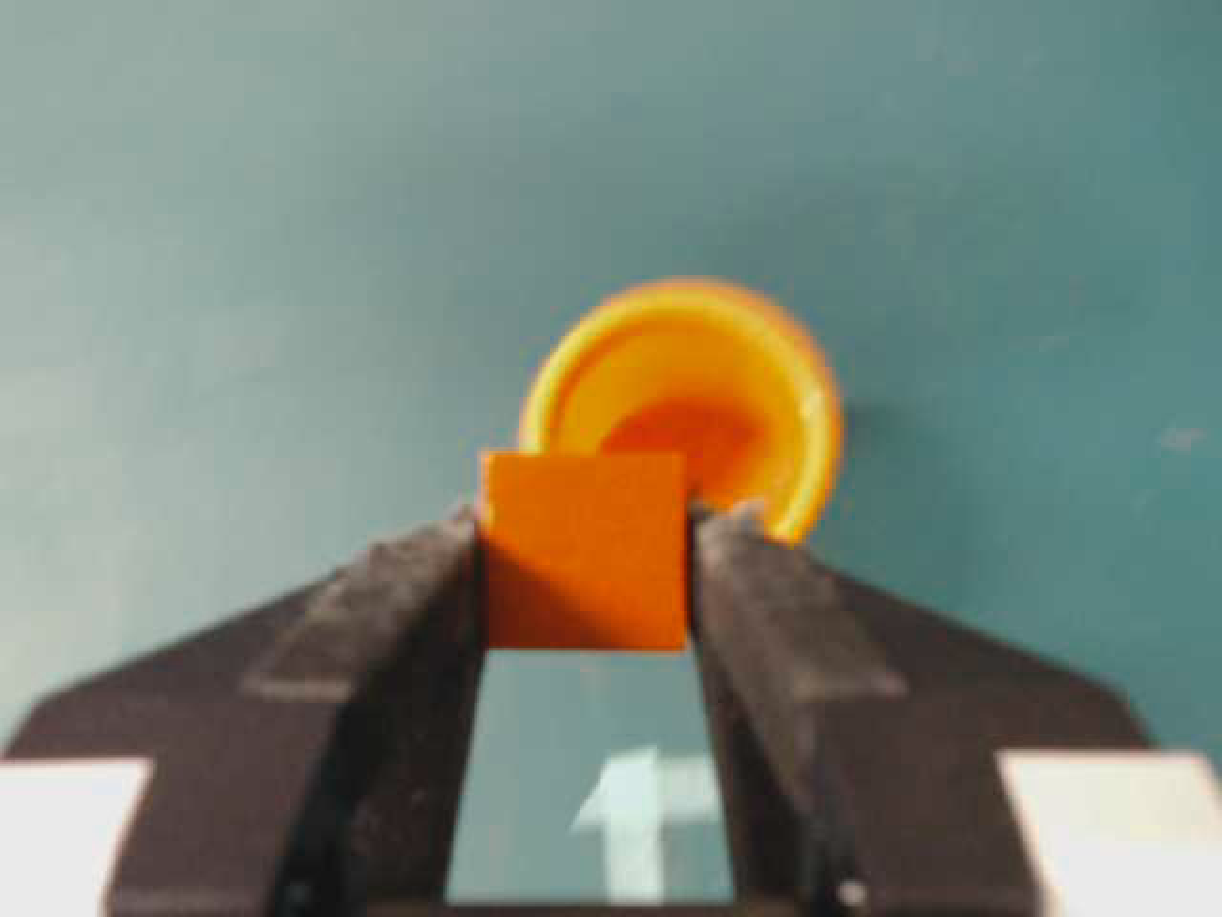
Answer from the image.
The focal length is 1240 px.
Prompt: Can you estimate how wide the block located at x=583, y=549 actually is? Tell me briefly.
Response: 2.3 cm, roughly.

Prompt: Quick one: depth of the block located at x=583, y=549? Tell me briefly.
Response: I'd say 14.5 cm.

